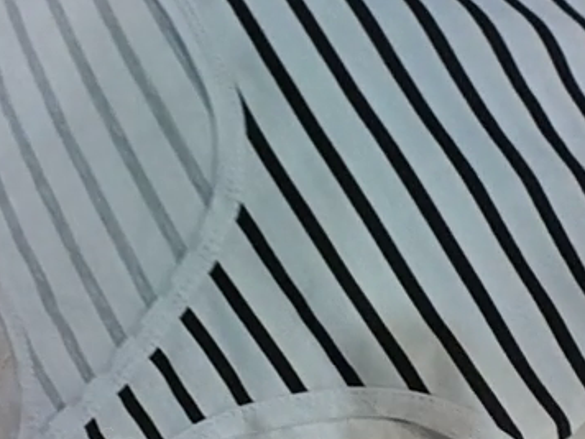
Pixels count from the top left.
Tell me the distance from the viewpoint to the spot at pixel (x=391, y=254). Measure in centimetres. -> 18.8
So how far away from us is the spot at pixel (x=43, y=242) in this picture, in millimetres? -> 199
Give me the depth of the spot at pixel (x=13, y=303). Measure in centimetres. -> 19.8
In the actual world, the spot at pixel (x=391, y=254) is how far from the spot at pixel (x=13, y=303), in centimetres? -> 14.4
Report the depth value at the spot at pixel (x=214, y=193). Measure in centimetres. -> 19.4
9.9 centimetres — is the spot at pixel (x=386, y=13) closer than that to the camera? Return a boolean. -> False
